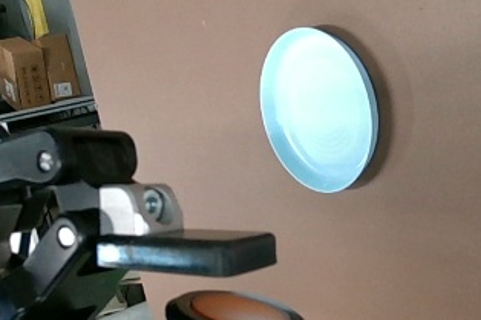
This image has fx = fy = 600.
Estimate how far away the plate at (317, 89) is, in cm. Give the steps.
Actual span ≈ 18.0 cm
Edges: (319, 29), (319, 190)
Span in pixels = 190 − 29 = 161 px
Depth = focal length × actual span / span in pixels = 600 × 18.0 / 161 = 67.1 cm
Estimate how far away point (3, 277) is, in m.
0.177
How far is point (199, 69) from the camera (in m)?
0.854
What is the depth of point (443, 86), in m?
0.530
